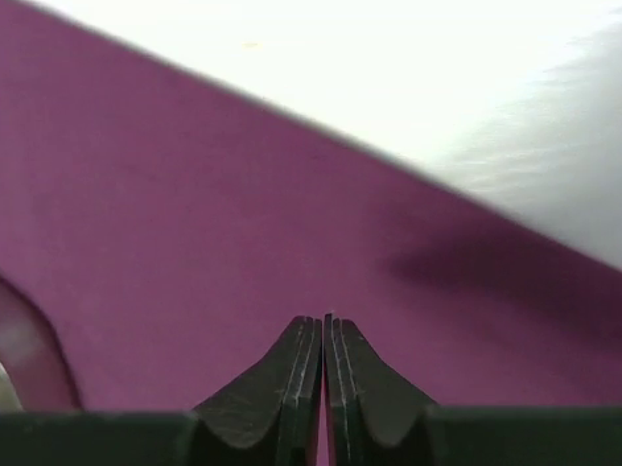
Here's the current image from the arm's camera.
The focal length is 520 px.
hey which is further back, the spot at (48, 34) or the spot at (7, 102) Farther: the spot at (7, 102)
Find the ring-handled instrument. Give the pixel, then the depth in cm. I can't tell, because I don't see any ring-handled instrument.
